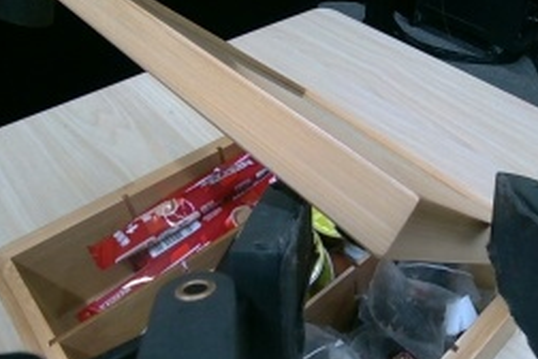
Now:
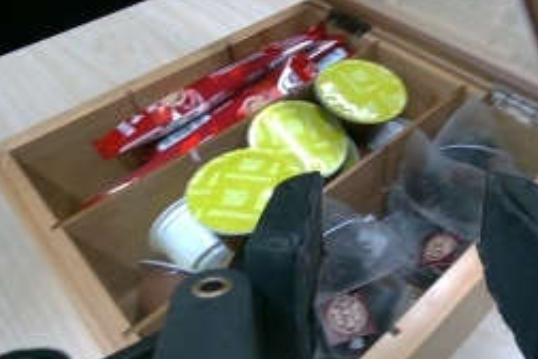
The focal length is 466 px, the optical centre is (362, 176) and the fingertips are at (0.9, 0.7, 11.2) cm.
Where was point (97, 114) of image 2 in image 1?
[95, 218]
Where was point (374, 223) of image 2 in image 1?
[344, 346]
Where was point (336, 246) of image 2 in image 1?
out of view
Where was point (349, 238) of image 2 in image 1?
[321, 358]
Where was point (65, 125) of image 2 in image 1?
[65, 229]
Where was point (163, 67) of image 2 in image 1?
[156, 171]
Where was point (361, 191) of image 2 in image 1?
[335, 305]
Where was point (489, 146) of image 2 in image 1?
[449, 266]
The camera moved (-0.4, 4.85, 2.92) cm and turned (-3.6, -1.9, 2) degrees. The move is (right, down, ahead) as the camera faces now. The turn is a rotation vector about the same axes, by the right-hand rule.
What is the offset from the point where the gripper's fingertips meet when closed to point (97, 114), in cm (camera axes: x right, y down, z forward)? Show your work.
In image 1: (95, 218)
Lens distortion: small
Corrected for the turn = (95, 218) rotated by (3.6, 1.9, -2) degrees = (117, 197)
Shift in y = 197 − 114 = 83 px
Pixels from centre = 197 − 176 = 21 px
Depth = (focal length × move down − pixels from centre × move ahead) / shift = (466 × 4.85 − 21 × 2.92) / 83 = (2260.1 − 61.32) / 83 = 2198.78 / 83 = 26.5 cm
Right of the camera = (x − centre x) × depth / focal length = (97 − 362) × 26.5 / 466 = -15.1 cm
Down from the camera = (y − centre y) × depth / focal length = (114 − 176) × 26.5 / 466 = -3.5 cm
From the fingertips = (right, down, depth) − fingertips = (-15.1, -3.5, 26.5) − (0.9, 0.7, 11.2) = (-16.0, -4.2, 15.3) cm
Is that point where the fingertips would close? no
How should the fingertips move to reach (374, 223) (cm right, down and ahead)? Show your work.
In image 1: (344, 346)
Lens distortion: small
Corrected for the turn = (344, 346) rotated by (3.6, 1.9, -2) degrees = (365, 314)
Shift in y = 314 − 223 = 91 px
Pixels from centre = 314 − 176 = 138 px
Depth = (focal length × move down − pixels from centre × move ahead) / shift = (466 × 4.85 − 138 × 2.92) / 91 = (2260.1 − 402.96) / 91 = 1857.14 / 91 = 20.4 cm
Right of the camera = (x − centre x) × depth / focal length = (374 − 362) × 20.4 / 466 = 0.5 cm
Down from the camera = (y − centre y) × depth / focal length = (223 − 176) × 20.4 / 466 = 2.1 cm
From the fingertips = (right, down, depth) − fingertips = (0.5, 2.1, 20.4) − (0.9, 0.7, 11.2) = (-0.4, 1.4, 9.2) cm
Is that point where the fingertips would close? no
